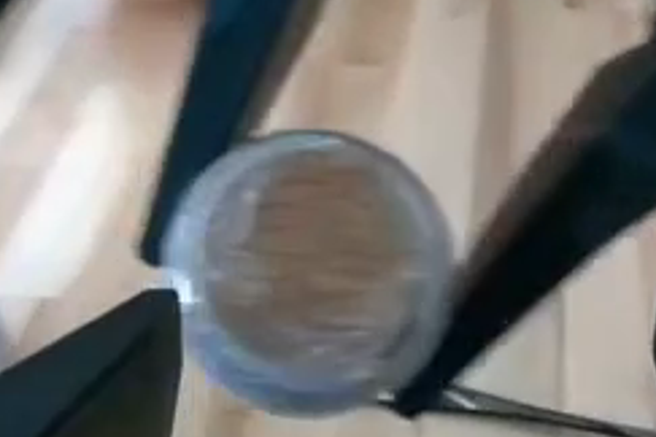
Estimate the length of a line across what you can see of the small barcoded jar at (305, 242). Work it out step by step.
Actual size ≈ 3.7 cm
Edges: (276, 137), (350, 405)
Apparent size = √((350 − 276)² + (405 − 137)²) = 278 px
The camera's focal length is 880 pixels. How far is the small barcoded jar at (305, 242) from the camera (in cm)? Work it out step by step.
Distance = focal length × actual size ÷ apparent size = 880 × 3.7 ÷ 278 = 11.7 cm
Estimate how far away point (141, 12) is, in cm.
56.0
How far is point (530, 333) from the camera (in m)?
0.358
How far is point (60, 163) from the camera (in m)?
0.467
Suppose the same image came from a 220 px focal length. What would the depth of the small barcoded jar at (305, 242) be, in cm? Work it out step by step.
Distance = focal length × actual size ÷ apparent size = 220 × 3.7 ÷ 278 = 2.9 cm
